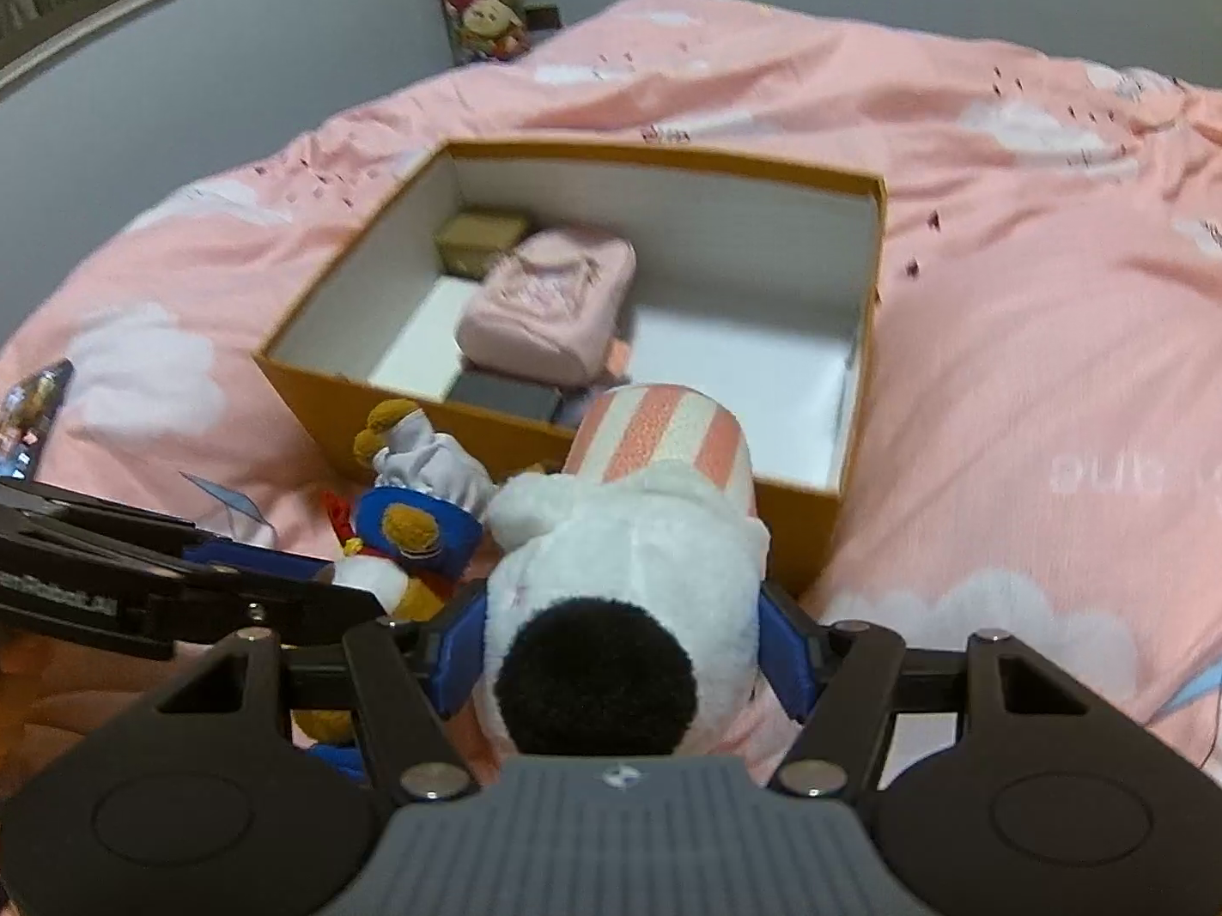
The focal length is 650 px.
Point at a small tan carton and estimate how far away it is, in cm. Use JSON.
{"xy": [478, 237], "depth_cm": 42.6}
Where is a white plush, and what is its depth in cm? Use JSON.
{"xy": [629, 550], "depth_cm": 12.3}
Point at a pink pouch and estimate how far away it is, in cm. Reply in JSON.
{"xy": [551, 310], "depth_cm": 37.3}
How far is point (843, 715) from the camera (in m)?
0.069
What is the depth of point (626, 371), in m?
0.408
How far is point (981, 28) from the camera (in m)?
1.375
